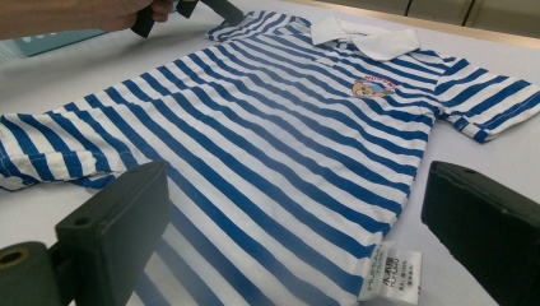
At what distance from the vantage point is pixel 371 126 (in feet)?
0.745

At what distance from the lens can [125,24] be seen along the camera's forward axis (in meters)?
0.358

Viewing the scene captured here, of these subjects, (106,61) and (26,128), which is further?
(106,61)

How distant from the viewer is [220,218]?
168 mm

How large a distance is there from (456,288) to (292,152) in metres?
0.125

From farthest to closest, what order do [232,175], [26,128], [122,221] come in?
1. [26,128]
2. [232,175]
3. [122,221]

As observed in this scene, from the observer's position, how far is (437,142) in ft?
0.697

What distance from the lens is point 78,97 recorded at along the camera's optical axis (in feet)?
0.934

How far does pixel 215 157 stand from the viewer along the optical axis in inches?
8.17

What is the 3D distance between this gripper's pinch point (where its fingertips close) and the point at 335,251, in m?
0.066

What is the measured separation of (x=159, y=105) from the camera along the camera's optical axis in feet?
0.843

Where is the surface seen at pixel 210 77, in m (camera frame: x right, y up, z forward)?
(-0.063, 0.081, 0.297)

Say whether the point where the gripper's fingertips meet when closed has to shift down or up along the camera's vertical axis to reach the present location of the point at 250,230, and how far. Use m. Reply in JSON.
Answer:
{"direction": "down", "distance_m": 0.039}

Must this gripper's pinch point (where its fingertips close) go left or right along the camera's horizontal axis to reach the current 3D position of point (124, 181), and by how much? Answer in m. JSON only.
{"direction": "left", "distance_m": 0.048}

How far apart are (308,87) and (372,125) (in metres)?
0.078

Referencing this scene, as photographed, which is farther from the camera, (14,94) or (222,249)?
(14,94)

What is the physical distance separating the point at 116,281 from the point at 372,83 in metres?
0.272

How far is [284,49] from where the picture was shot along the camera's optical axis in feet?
1.120

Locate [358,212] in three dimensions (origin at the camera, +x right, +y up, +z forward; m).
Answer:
(0.054, -0.036, 0.167)

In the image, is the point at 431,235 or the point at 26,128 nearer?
the point at 431,235

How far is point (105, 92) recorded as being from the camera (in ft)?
0.922

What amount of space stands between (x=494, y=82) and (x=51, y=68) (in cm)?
49.2

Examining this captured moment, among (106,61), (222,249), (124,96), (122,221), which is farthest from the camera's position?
(106,61)

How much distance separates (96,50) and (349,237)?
40.0 centimetres

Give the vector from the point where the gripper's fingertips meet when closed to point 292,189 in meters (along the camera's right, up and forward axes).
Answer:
(0.006, -0.018, 0.071)

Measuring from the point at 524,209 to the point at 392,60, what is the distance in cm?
27.7

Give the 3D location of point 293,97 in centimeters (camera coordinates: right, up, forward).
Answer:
(2.3, 5.2, 26.4)
